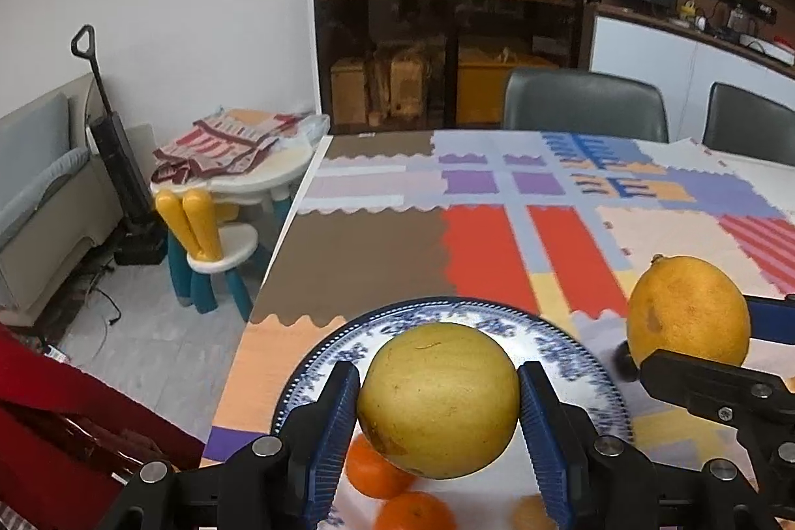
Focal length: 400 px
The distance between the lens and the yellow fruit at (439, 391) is 3.8 in.
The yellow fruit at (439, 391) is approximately 1.7 in in width.
